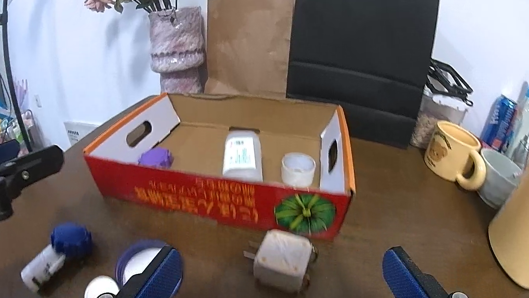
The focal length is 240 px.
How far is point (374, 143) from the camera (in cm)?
44.0
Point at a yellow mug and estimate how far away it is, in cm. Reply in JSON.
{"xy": [453, 155], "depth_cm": 33.3}
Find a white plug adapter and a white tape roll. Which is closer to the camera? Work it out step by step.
White plug adapter: at (282, 260), depth ≈ 19.2 cm
White tape roll: at (298, 168), depth ≈ 32.3 cm
Compare the depths: 19.2 < 32.3
Closer to the camera: white plug adapter
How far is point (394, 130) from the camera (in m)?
0.418
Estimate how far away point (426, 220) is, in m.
0.279
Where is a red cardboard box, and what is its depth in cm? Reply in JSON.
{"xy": [223, 199], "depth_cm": 23.1}
